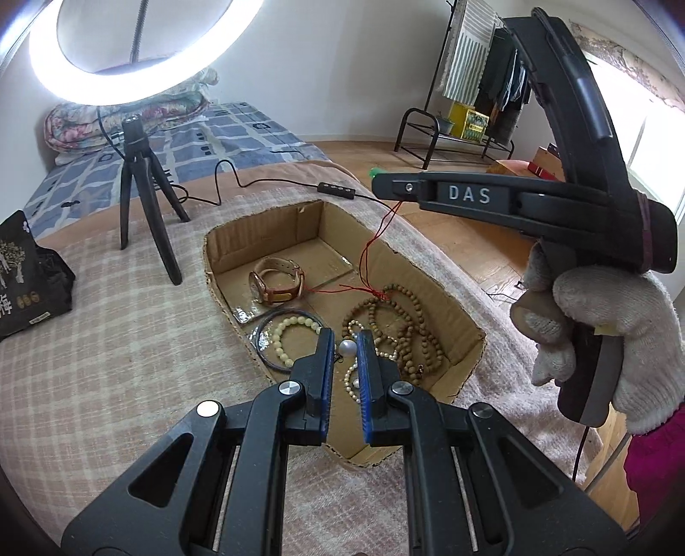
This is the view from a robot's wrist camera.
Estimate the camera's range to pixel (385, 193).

The camera is 17.0 centimetres from pixel (385, 193).

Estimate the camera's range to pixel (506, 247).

The camera is 113.3 centimetres from pixel (506, 247).

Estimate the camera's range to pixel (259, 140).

The camera is 71.6 centimetres from pixel (259, 140).

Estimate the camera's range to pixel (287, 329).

The camera is 25.3 centimetres from pixel (287, 329).

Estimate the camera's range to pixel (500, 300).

The camera is 84.7 centimetres from pixel (500, 300).

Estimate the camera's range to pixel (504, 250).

The camera is 110.9 centimetres from pixel (504, 250).

